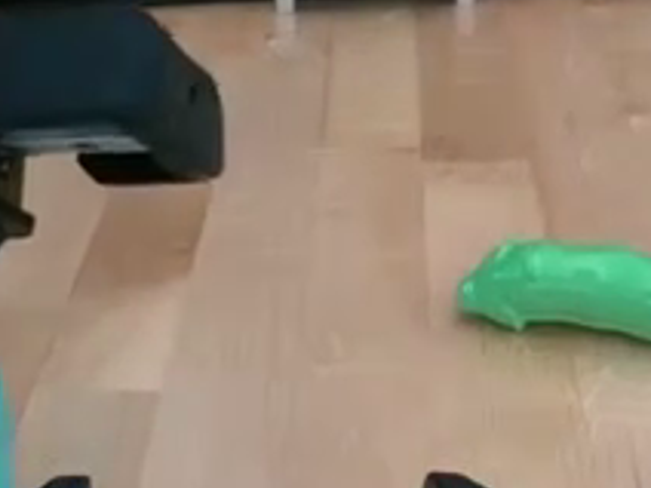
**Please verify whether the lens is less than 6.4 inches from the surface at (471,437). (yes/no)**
No

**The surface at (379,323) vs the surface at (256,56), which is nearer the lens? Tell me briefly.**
Closer: the surface at (379,323)

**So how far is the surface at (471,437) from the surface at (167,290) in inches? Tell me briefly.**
Around 5.5 inches.

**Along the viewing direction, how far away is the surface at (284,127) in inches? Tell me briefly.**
Depth: 20.2 inches.

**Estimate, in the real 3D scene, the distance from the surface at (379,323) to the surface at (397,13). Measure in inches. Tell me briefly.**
About 11.7 inches, straight-line.

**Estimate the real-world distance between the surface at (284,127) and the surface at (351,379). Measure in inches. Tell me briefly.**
Somewhere around 7.6 inches.

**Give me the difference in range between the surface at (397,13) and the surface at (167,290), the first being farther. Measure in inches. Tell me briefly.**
Around 8.9 inches deeper.

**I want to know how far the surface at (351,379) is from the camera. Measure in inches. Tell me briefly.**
Looks like 13.9 inches.

